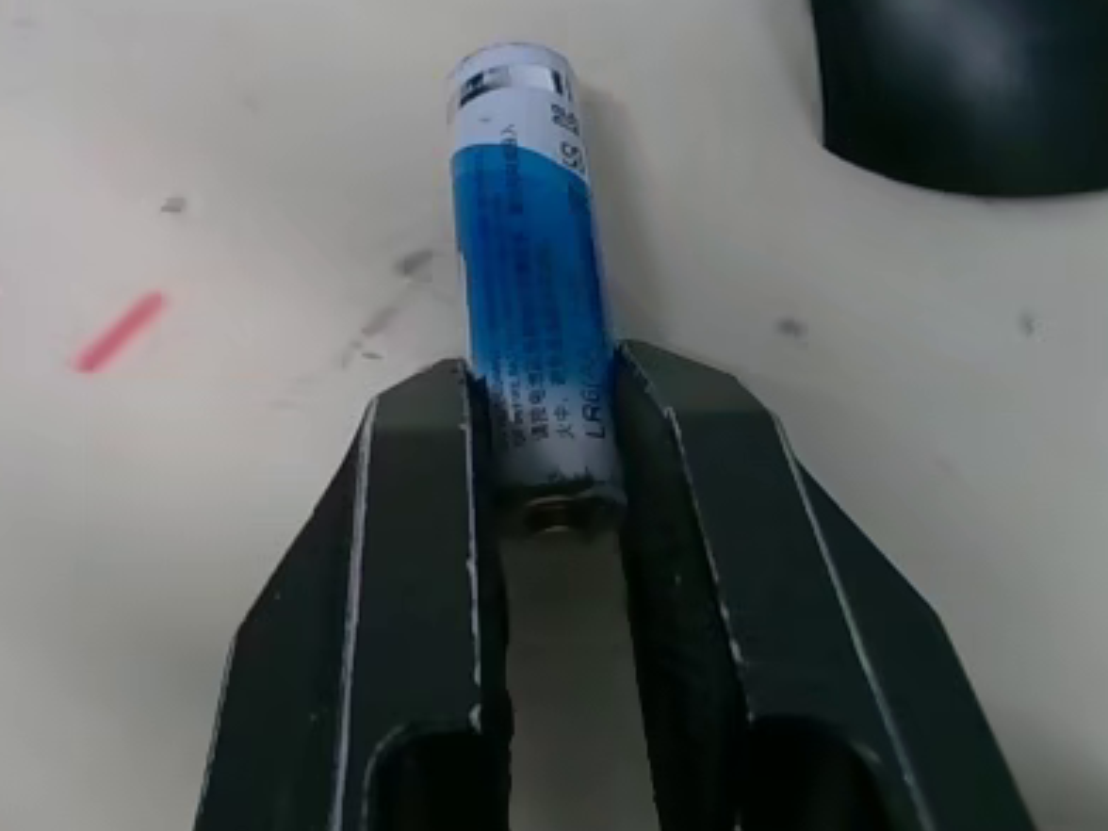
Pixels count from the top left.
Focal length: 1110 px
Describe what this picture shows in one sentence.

A dark two-jawed gripper holds a blue and white battery over a pale surface with a red mark and some dark smudges, with part of a glossy black object at the top right.

Find the distance between the battery at (532, 255) and the camera.

about 10.2 centimetres

Edge to edge, how wide is the battery at (532, 255)?

about 1.3 centimetres

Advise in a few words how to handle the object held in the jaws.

Grip gently; don't crush or puncture it.

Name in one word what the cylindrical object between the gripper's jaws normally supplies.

Power

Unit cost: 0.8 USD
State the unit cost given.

0.8 USD

